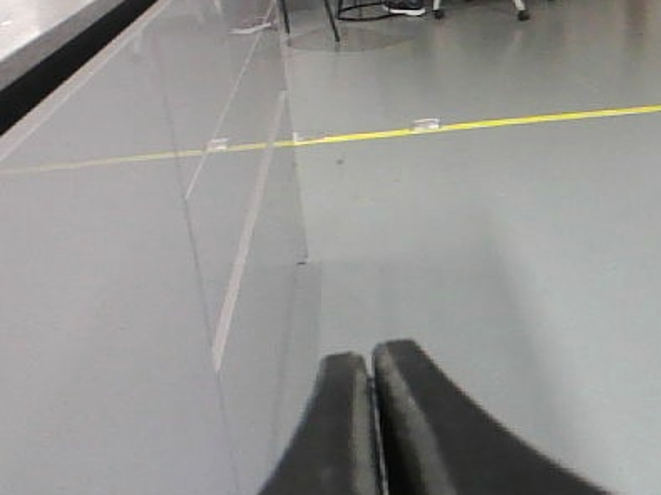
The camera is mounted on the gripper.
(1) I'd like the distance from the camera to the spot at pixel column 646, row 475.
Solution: Approximately 1.270m.
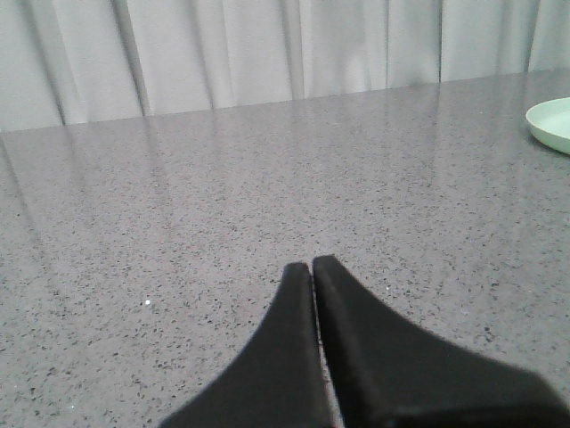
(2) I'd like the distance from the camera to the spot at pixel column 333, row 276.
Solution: Approximately 0.098m.
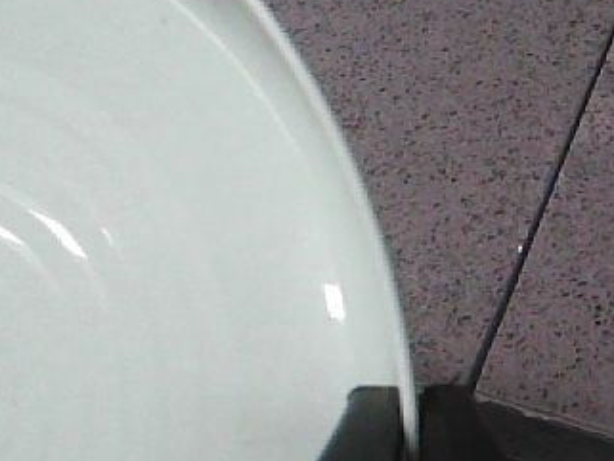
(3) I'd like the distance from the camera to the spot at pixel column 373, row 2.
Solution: Approximately 0.424m.
